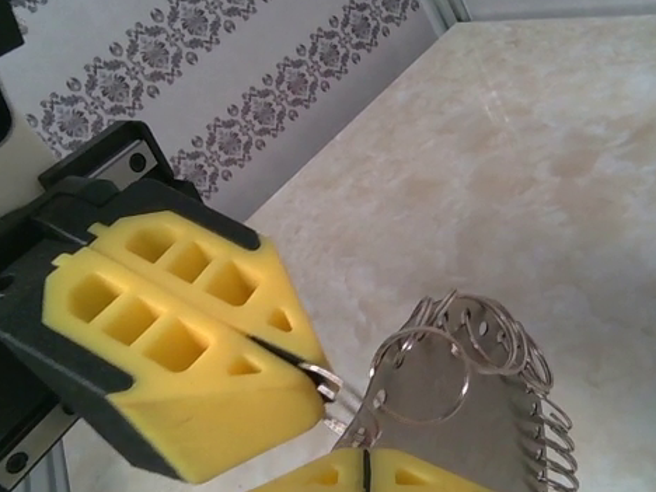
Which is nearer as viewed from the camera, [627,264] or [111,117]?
[627,264]

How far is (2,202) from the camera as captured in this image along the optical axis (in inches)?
6.06

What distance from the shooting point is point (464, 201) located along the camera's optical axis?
0.48 metres

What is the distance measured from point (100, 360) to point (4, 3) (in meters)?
0.08

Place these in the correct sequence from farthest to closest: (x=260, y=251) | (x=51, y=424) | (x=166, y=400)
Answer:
1. (x=51, y=424)
2. (x=260, y=251)
3. (x=166, y=400)

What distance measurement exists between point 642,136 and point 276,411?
413mm

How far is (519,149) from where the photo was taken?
0.49 m

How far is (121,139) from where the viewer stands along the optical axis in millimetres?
175

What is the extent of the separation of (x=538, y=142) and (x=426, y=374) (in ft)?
1.34

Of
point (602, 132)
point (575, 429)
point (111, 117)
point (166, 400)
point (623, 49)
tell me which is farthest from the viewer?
point (111, 117)

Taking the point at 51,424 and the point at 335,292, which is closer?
the point at 51,424

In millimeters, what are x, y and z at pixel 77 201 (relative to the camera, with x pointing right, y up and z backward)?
(-62, 11, -141)

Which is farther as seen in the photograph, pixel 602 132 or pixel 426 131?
pixel 426 131

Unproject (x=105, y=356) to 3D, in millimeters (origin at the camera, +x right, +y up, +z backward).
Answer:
(-44, -22, -111)

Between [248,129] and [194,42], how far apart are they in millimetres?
120

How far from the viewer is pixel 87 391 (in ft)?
0.36

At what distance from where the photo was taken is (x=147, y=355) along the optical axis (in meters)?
0.11

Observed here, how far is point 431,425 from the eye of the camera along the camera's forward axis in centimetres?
12.7

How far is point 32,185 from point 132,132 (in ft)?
0.11

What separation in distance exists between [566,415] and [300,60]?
57.5 centimetres

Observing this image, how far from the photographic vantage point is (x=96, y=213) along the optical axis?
0.452 ft

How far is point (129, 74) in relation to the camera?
645 millimetres

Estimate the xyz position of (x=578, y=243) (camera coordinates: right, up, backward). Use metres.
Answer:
(0.177, 0.002, -0.379)
